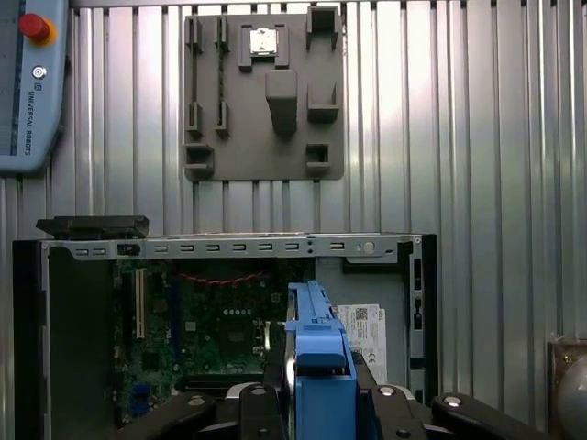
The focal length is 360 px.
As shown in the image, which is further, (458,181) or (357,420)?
(458,181)

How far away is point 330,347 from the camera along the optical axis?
5.00 inches

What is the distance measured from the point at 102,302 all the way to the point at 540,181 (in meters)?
0.58

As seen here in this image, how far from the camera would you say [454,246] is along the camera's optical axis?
1.567 feet

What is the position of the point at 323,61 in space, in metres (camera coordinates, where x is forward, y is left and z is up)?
(0.475, -0.039, 0.214)

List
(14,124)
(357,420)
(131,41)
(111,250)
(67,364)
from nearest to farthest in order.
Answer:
(357,420) < (111,250) < (67,364) < (14,124) < (131,41)

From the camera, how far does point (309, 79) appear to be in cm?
47.3

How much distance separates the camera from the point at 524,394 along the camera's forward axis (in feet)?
1.56

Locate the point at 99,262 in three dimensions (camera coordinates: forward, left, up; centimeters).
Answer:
(42.8, 23.1, -4.5)

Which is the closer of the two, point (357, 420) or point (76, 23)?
point (357, 420)

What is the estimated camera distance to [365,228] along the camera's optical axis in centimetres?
47.8

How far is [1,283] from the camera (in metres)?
0.48

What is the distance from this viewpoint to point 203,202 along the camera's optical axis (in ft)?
1.58

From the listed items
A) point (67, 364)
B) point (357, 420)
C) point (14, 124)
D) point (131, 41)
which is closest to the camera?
point (357, 420)

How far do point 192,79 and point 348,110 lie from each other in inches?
8.22

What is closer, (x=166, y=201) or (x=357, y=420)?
(x=357, y=420)

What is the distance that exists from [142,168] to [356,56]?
0.32m

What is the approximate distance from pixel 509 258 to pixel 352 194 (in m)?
0.23

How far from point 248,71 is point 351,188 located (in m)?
0.20

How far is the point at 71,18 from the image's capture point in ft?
1.58

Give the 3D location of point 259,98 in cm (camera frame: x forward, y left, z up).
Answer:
(47.3, 4.5, 16.5)

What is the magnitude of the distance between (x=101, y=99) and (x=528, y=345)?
65.8 cm

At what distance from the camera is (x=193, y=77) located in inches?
18.47
